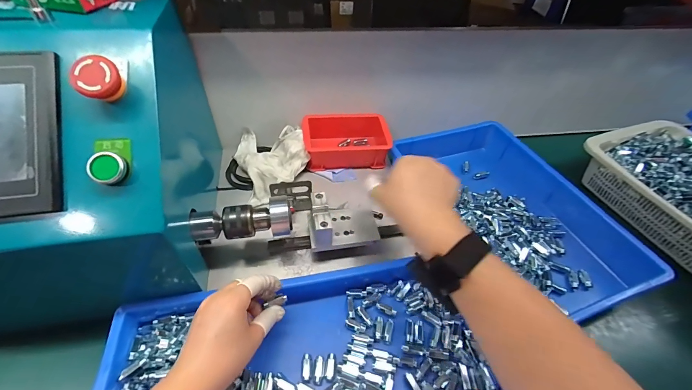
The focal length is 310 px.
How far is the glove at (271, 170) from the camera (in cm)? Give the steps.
Edges: (252, 131), (252, 205)
Actual size ≈ 12.7 cm
Apparent size = 205 - 131 = 74 px
Distance = focal length * actual size / apparent size = 310 * 12.7 / 74 = 53.2 cm
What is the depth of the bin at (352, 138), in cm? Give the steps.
Edges: (304, 143), (392, 140)
Actual size ≈ 16.0 cm
Apparent size = sqrt((392 - 304)^2 + (143 - 140)^2) = 88 px
Distance = focal length * actual size / apparent size = 310 * 16.0 / 88 = 56.4 cm
